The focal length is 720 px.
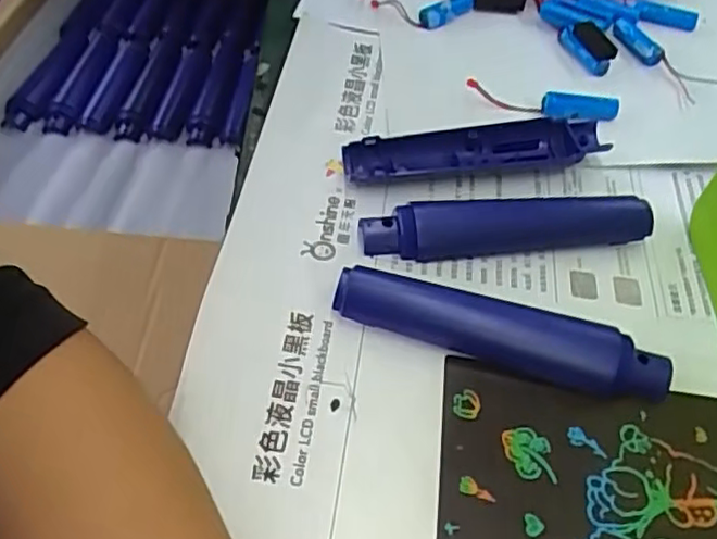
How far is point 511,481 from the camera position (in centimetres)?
32.3

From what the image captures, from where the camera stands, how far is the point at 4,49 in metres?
0.79

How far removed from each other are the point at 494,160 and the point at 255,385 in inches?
8.22

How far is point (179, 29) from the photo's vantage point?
0.78m

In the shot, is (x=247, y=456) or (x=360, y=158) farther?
(x=360, y=158)

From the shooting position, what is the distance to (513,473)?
0.33 m

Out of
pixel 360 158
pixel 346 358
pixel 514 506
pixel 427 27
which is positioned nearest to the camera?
pixel 514 506

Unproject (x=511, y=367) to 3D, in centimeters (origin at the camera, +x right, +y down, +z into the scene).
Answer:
(7.6, 4.9, 36.0)

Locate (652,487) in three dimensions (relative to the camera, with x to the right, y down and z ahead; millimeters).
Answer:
(133, 98, 324)

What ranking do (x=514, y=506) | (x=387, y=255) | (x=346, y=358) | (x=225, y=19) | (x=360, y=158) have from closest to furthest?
(x=514, y=506), (x=346, y=358), (x=387, y=255), (x=360, y=158), (x=225, y=19)

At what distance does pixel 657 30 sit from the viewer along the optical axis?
542 mm

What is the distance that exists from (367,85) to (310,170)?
0.258 ft

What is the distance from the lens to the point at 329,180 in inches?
16.99

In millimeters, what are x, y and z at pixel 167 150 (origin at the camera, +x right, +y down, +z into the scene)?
(-183, -114, 691)

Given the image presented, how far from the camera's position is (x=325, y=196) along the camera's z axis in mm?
423

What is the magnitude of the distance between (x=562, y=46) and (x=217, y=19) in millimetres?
391

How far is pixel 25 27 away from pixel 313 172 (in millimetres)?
517

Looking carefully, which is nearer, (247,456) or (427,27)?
(247,456)

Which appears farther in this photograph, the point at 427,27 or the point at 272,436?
the point at 427,27

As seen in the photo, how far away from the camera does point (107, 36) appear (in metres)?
0.77

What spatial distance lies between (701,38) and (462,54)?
0.19 m

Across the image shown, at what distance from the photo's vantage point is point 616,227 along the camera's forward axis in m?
0.41

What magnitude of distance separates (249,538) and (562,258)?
0.746ft
